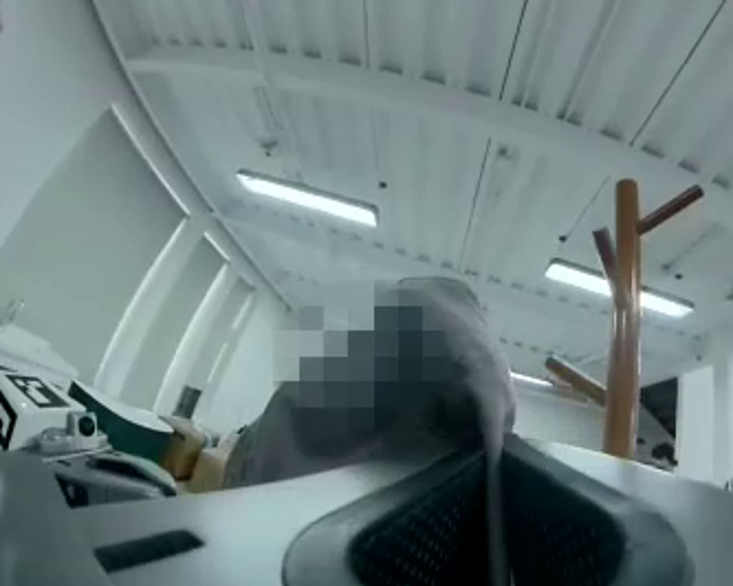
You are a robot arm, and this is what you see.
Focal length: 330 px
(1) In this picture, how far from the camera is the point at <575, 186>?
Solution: It's roughly 5.3 feet from the lens.
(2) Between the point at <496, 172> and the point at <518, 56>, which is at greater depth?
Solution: The point at <496, 172> is more distant.
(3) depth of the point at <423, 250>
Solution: Approximately 10.0 feet.
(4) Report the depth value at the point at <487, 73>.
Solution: Close to 4.4 feet.
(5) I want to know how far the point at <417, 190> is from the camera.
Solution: It's 7.7 feet away.
